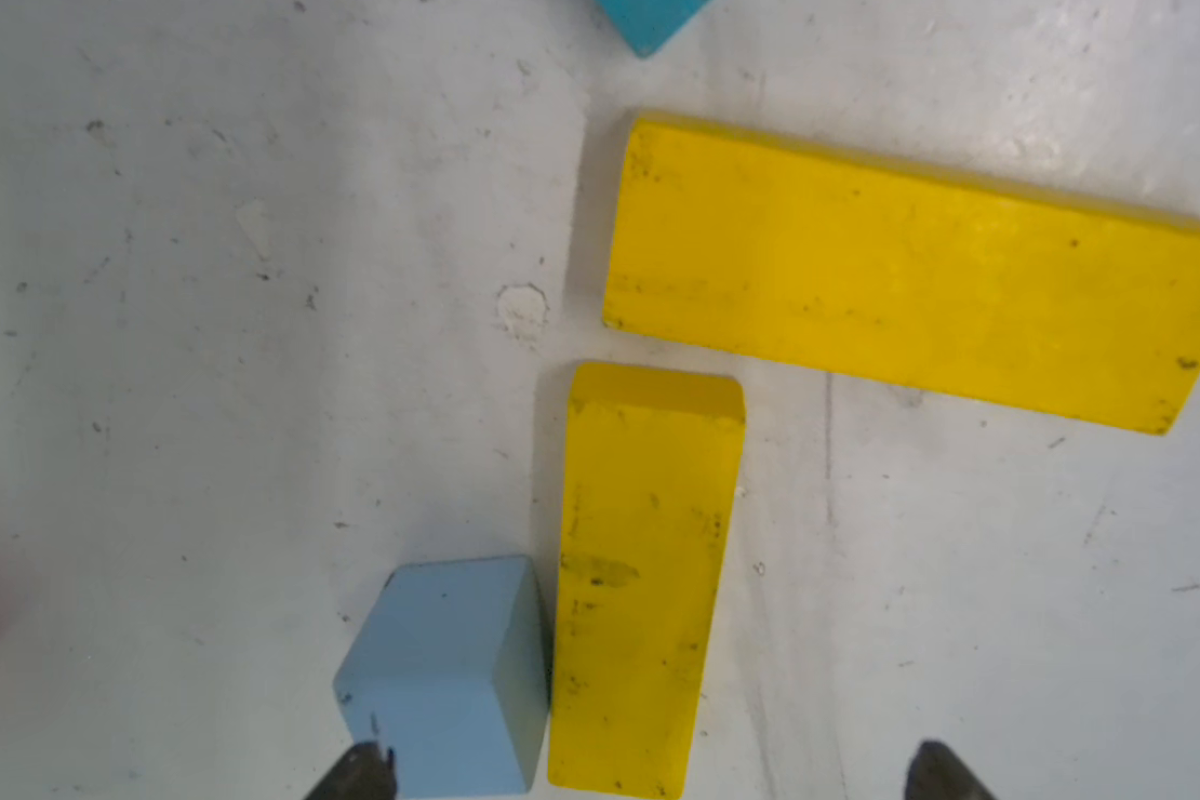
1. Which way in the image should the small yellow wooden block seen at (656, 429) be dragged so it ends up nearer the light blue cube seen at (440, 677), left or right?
left
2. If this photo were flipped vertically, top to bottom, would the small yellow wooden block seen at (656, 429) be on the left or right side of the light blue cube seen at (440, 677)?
right
